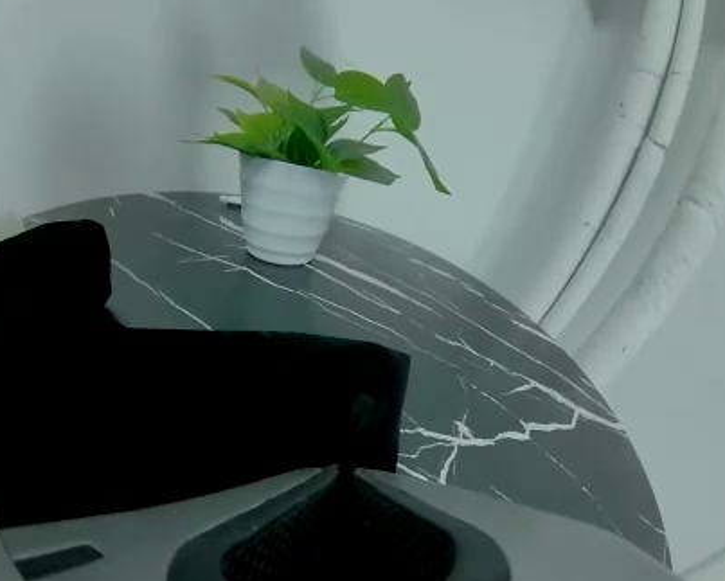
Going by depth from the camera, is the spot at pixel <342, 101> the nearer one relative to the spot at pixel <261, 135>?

no

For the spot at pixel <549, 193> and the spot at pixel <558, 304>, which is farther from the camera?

the spot at pixel <549, 193>

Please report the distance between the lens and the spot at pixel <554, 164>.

70.7cm

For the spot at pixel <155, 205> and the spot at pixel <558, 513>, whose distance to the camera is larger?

the spot at pixel <155, 205>

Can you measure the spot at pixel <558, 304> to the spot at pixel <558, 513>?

49.6cm

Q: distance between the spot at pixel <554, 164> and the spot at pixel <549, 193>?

8.8cm

